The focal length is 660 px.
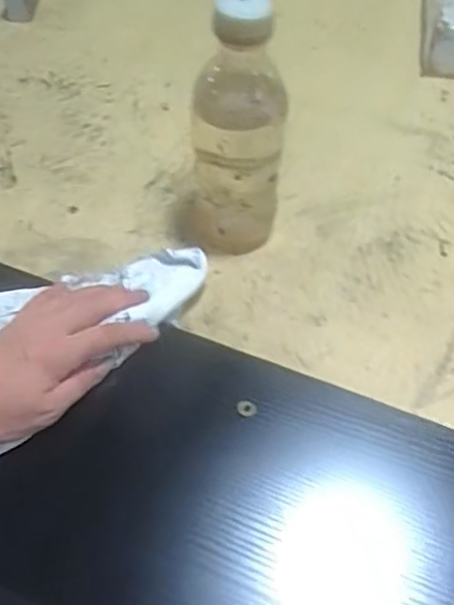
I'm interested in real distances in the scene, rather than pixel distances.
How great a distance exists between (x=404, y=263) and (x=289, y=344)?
5.34 inches

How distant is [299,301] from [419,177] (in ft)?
0.632

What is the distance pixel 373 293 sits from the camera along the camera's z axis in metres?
0.557

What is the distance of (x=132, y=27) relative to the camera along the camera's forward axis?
83.5 cm

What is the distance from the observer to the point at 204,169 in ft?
1.866

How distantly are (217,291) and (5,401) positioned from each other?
198 mm

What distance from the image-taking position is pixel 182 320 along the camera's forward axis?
550mm

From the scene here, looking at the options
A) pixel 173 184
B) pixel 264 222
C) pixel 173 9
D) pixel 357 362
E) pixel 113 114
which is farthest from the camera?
pixel 173 9

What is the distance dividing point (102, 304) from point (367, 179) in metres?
0.291

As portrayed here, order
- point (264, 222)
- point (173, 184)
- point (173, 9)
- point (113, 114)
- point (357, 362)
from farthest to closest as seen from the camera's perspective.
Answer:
point (173, 9), point (113, 114), point (173, 184), point (264, 222), point (357, 362)

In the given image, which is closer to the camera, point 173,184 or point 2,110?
point 173,184

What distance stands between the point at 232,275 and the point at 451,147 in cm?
27.5

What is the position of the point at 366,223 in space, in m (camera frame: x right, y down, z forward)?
(0.129, -0.073, 0.604)

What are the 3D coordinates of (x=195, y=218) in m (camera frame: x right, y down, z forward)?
(-0.029, -0.078, 0.619)

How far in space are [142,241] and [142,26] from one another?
364mm

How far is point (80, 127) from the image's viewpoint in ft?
2.308

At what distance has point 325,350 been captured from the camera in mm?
525

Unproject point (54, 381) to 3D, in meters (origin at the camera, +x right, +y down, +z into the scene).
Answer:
(-0.119, 0.054, 0.458)

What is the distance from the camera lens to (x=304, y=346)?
526 mm

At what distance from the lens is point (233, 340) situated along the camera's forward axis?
1.729 ft

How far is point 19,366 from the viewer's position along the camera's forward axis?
443 mm

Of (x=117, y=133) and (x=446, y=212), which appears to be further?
(x=117, y=133)
